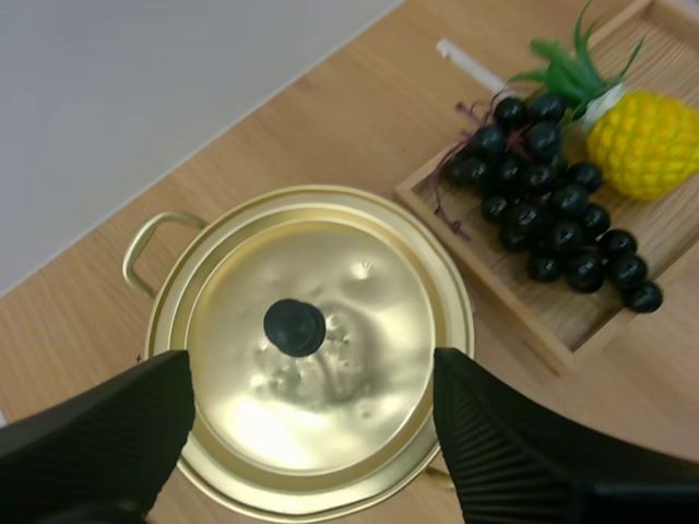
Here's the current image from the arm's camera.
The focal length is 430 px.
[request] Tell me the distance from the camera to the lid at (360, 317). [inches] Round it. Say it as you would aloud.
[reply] Nine inches
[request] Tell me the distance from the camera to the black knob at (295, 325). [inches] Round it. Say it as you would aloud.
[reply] Eight inches
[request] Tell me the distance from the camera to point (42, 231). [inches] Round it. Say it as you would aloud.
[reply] Twelve inches
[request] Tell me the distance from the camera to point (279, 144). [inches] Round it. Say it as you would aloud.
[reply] Fourteen inches
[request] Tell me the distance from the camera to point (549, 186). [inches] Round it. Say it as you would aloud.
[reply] Ten inches
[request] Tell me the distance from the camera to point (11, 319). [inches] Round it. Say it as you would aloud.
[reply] Thirteen inches
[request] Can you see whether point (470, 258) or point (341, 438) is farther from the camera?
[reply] Point (470, 258)
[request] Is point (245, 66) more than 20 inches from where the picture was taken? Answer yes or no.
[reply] No
